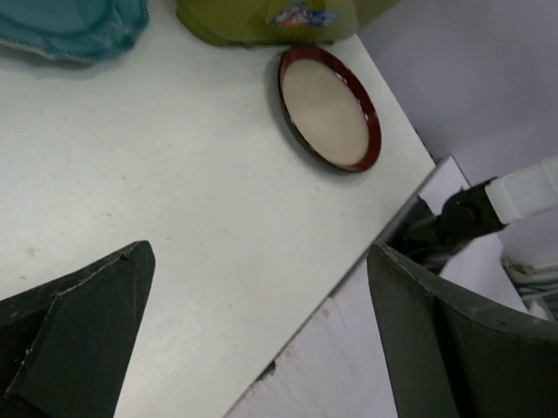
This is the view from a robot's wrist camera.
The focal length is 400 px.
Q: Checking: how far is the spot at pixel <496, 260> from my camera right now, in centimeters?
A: 78.2 cm
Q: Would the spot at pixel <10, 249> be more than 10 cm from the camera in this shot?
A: Yes
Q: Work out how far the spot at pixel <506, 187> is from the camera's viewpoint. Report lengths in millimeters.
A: 470 mm
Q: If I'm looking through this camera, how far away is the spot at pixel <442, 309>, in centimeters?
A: 8.6 cm
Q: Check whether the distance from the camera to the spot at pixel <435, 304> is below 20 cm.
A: Yes
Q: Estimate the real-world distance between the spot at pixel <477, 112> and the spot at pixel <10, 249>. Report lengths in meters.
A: 0.746 m
